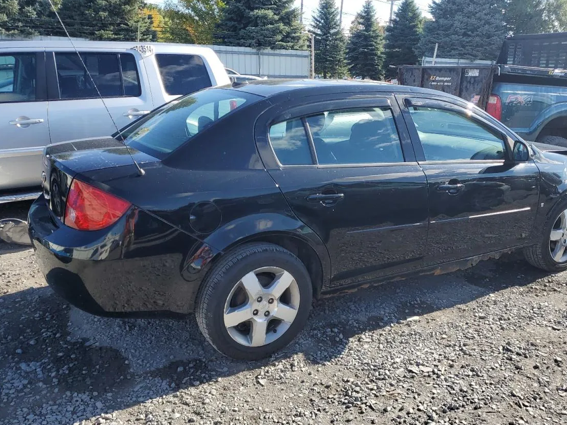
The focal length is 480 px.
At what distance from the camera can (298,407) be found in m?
2.64

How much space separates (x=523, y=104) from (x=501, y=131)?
11.4 ft

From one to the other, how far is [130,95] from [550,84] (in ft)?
19.2

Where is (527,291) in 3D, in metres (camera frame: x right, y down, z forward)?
(2.07, 0.67, 4.04)

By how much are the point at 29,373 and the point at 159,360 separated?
729 millimetres

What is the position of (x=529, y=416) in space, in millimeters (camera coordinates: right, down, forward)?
(1323, 1096, 2563)

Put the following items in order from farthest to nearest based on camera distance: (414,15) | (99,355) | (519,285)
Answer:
1. (414,15)
2. (519,285)
3. (99,355)

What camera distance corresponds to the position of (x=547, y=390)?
2.76 meters

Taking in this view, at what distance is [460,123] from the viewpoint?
378 centimetres

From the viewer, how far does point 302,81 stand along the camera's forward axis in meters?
3.60

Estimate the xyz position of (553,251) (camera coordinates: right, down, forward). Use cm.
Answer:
(245, 36, 429)

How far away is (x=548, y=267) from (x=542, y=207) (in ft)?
2.07

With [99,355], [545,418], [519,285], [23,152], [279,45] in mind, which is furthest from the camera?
[279,45]

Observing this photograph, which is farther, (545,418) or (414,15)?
(414,15)

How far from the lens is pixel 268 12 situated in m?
27.3

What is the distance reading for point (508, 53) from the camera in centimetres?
942

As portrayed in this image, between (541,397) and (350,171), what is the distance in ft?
5.66

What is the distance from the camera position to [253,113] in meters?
2.99

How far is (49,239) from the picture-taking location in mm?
2792

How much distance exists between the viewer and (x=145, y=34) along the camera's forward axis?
96.6 feet

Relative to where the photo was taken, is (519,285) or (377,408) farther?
(519,285)

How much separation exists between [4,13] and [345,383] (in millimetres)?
30205

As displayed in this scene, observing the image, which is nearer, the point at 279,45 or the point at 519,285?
the point at 519,285
